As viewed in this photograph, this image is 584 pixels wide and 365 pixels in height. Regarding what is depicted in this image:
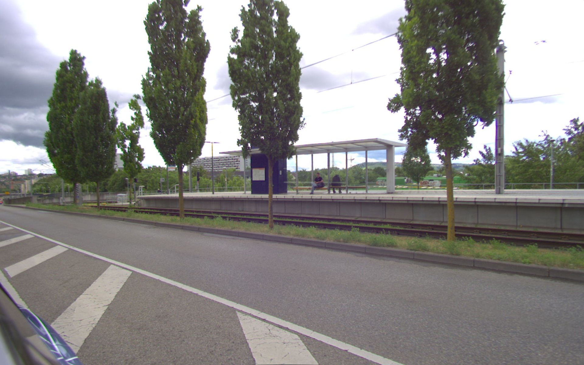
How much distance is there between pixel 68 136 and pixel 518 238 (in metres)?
28.2

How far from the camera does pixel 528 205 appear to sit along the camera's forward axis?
33.1 feet

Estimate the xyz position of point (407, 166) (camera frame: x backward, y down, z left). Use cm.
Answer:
(-2647, -125, -1046)

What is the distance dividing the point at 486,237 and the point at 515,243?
0.68 m

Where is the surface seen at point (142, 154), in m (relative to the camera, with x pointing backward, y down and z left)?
(-17.65, -1.52, 8.45)

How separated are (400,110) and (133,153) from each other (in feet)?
49.8

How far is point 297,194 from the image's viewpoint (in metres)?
19.5

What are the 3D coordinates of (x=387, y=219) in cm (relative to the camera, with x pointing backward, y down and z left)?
(-1370, 166, -450)

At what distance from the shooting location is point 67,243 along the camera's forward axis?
8.72 meters

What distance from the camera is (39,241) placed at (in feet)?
30.5

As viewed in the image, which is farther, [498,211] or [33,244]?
[498,211]

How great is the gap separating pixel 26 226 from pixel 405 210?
17486 millimetres

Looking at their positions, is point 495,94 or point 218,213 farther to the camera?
point 218,213

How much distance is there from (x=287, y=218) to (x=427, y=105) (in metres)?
10.3

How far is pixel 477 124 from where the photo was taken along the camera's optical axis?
6.55 meters

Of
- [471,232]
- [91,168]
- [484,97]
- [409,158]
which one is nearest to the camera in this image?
[484,97]

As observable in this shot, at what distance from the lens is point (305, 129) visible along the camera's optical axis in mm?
10617

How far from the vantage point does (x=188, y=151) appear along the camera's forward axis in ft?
44.1

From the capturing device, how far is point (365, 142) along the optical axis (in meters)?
14.2

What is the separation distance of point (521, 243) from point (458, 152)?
3.87 metres

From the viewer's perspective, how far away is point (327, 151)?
1799cm

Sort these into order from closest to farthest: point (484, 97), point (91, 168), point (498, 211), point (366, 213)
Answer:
1. point (484, 97)
2. point (498, 211)
3. point (366, 213)
4. point (91, 168)

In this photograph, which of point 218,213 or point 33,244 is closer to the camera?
point 33,244
